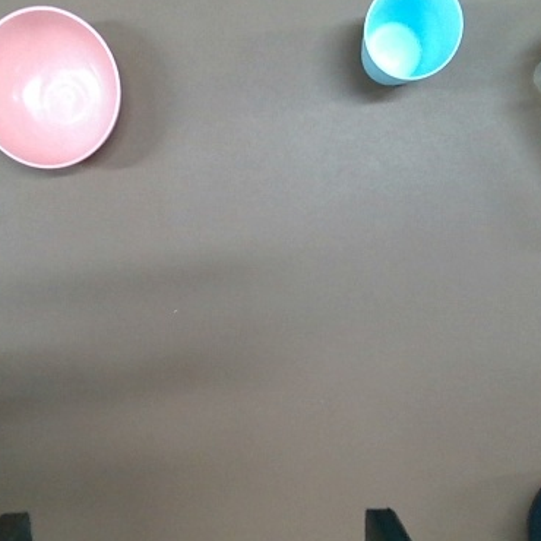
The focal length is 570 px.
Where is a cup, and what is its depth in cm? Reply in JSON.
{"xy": [413, 37], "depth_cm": 50.7}
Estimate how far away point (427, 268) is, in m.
0.557
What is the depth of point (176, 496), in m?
0.628
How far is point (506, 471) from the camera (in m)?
0.597
